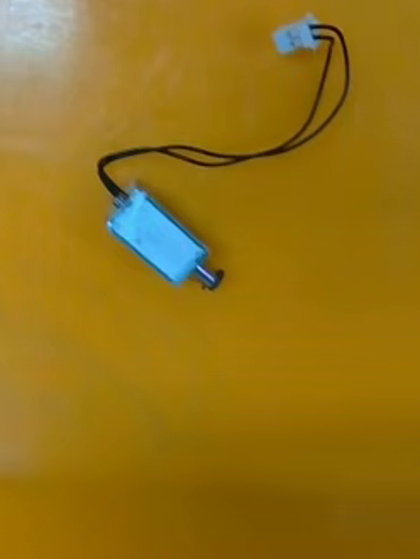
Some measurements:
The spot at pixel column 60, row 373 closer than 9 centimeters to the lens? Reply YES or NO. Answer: NO
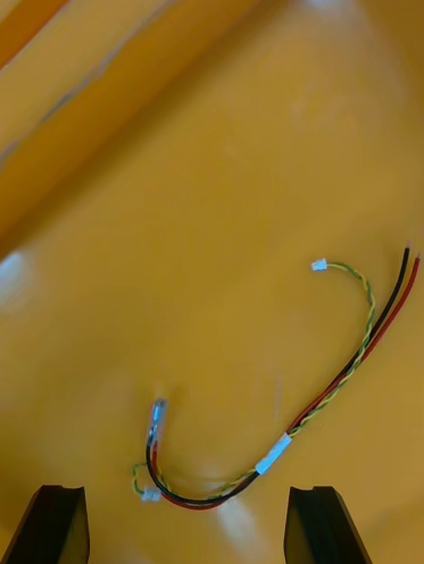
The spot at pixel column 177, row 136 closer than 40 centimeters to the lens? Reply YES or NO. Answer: YES
